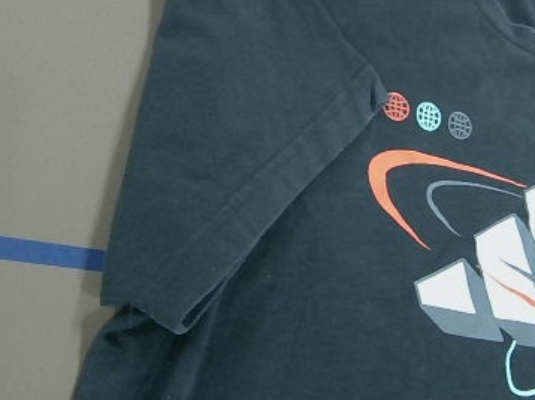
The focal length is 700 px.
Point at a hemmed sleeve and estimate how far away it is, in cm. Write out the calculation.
Position in the image: (257, 90)
Edge pixels: (148, 71), (366, 123)
Size in the image = sqrt((366 - 148)^2 + (123 - 71)^2) = 224 px
Actual size: about 12.3 cm
Depth = focal length * actual size / size in the image = 700 * 12.3 / 224 = 38.4 cm
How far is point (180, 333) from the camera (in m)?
0.33
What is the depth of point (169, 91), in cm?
34.8
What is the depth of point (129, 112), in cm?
34.4
